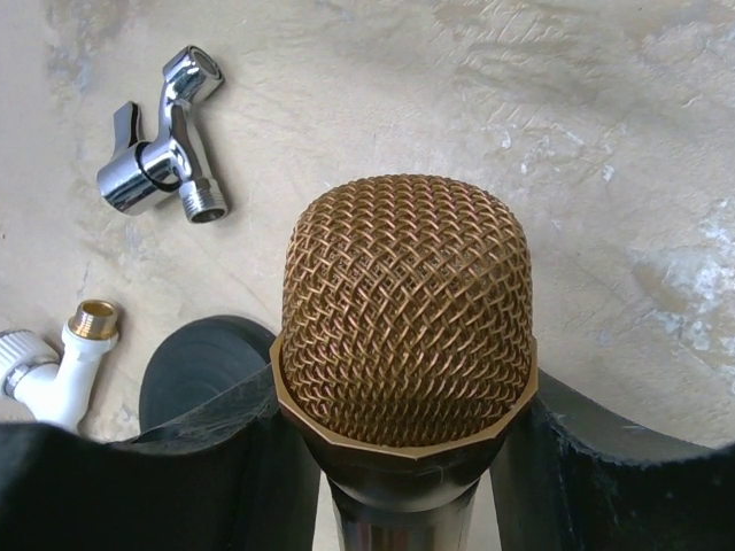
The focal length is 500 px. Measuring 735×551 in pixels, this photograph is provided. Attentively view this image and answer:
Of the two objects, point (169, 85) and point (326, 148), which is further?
point (169, 85)

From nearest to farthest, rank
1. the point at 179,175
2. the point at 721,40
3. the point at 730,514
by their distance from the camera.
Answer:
the point at 730,514, the point at 721,40, the point at 179,175

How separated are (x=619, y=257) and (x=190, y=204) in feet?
0.63

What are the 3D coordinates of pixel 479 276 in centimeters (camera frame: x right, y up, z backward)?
(1.7, 0.0, -7.3)

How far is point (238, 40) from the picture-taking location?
0.840 feet

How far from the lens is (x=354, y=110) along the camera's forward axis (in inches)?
8.78

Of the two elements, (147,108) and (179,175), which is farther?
(147,108)

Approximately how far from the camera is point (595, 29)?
172mm

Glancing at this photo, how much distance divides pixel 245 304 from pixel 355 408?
18.8 cm

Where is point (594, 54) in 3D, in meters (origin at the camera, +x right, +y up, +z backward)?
(0.081, 0.079, -0.172)

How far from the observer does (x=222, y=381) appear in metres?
0.25

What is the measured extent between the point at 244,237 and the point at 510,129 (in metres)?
0.14

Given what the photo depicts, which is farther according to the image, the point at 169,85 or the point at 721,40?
the point at 169,85

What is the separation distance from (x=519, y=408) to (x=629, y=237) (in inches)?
4.48

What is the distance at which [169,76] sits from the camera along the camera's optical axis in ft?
0.82

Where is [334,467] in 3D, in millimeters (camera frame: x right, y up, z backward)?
(-6, -33, -87)

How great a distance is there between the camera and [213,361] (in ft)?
0.82

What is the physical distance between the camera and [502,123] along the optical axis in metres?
0.19

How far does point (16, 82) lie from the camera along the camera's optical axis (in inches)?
13.93

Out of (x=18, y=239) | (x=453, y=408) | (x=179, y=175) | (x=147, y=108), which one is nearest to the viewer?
(x=453, y=408)

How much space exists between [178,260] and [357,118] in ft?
0.42

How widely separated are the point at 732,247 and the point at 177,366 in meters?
0.25

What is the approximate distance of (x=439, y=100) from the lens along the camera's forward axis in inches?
7.98
